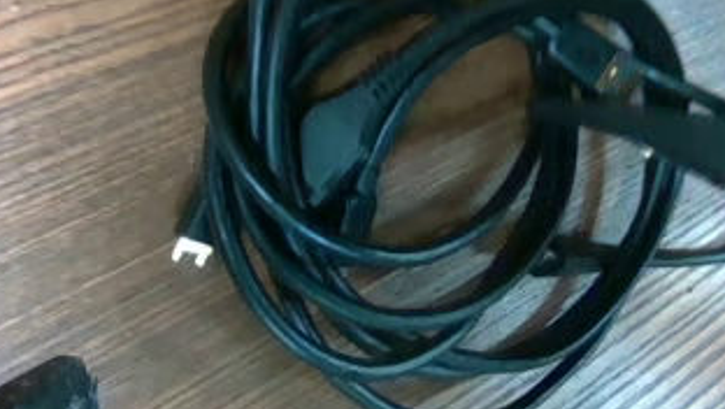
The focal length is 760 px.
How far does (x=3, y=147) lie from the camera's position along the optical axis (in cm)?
17.4

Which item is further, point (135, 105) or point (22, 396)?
point (135, 105)

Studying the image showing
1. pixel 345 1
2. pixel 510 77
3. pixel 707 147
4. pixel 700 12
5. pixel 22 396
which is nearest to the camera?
pixel 22 396

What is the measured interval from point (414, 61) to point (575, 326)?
0.102 m

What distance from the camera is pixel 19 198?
0.582ft

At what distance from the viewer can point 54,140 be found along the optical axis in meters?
0.179

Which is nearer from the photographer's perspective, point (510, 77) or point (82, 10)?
point (82, 10)

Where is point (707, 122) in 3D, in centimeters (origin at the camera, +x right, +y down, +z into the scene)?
(8.3, -2.0, 17.4)

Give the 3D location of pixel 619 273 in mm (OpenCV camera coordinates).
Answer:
(82, 22, 238)

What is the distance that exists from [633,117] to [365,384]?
10.0 centimetres

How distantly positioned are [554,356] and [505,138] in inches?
2.68

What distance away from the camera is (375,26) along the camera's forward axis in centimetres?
19.9

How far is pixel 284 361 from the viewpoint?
211mm

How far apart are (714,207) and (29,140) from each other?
9.21 inches

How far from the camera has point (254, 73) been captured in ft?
0.575

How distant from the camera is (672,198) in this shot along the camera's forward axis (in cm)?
23.9

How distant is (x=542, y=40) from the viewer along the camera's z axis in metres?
0.206

